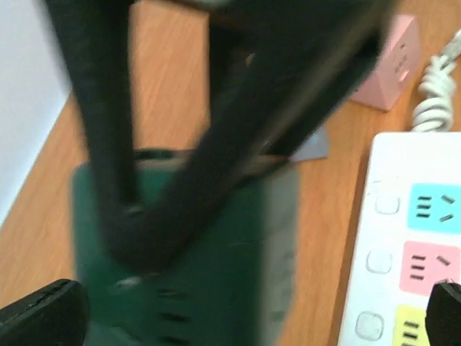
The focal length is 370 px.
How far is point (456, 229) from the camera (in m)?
0.232
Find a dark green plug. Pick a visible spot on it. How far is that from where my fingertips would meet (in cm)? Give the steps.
Where the fingertips would meet: at (256, 301), depth ≈ 9.5 cm
Dark green plug: at (197, 325), depth ≈ 8.6 cm
Forward = object depth − fingertip depth = 8.6 − 9.5 = -0.9 cm
Right of the fingertips ≈ -1.4 cm
Down from the fingertips ≈ 0.2 cm
Distance = √(forward² + right² + down²) = √((-0.9)² + (-1.4)² + 0.2²) = 1.7 cm
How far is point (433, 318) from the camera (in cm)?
9.1
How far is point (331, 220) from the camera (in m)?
0.304
